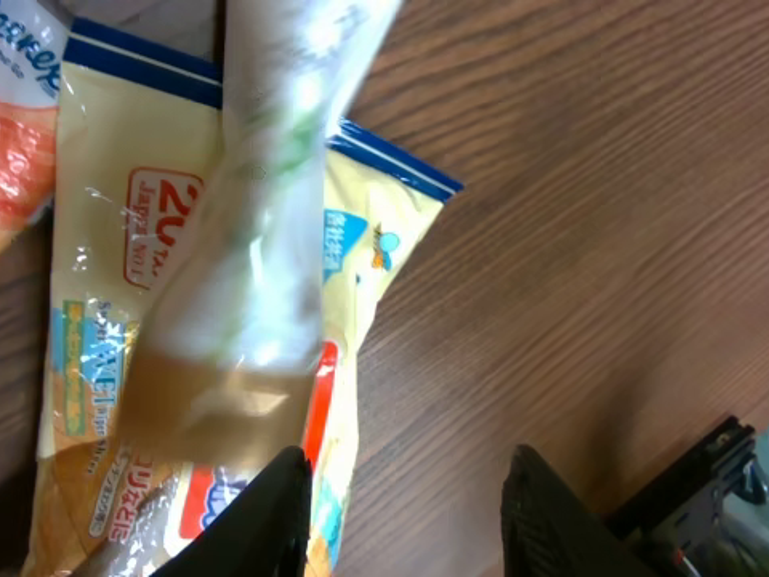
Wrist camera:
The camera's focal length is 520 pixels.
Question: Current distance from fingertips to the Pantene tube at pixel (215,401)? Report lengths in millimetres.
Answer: Around 98 millimetres to the Pantene tube at pixel (215,401).

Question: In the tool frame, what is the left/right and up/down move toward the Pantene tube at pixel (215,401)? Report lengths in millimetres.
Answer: To center the Pantene tube at pixel (215,401) on the tool axis, the gripper moves 60 millimetres to the left and 37 millimetres down.

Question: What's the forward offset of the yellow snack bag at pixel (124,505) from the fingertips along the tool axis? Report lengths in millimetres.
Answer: Roughly 53 millimetres.

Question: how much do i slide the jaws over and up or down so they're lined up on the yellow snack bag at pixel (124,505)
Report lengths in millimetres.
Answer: Adjust 91 millimetres to the left and 69 millimetres down.

